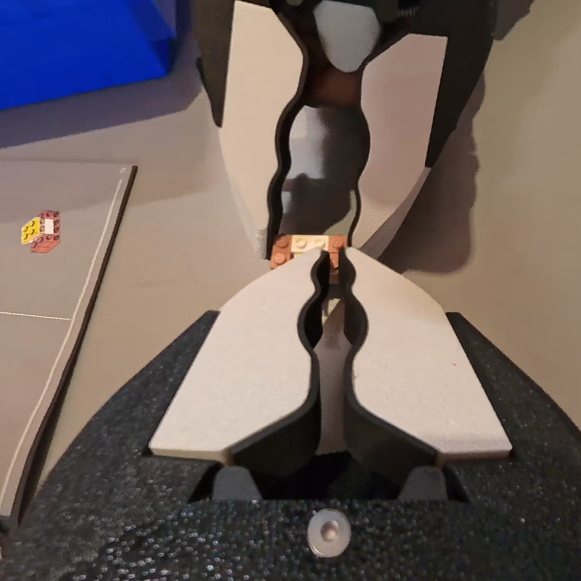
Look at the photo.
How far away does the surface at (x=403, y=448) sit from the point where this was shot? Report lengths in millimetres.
approx. 64 mm
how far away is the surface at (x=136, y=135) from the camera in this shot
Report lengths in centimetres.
approx. 23.6 cm
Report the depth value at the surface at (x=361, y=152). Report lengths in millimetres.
approx. 197 mm
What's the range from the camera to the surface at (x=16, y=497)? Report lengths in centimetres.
approx. 17.5 cm
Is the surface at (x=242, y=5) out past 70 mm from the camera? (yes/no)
yes
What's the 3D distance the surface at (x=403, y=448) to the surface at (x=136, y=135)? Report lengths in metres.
approx. 0.240 m
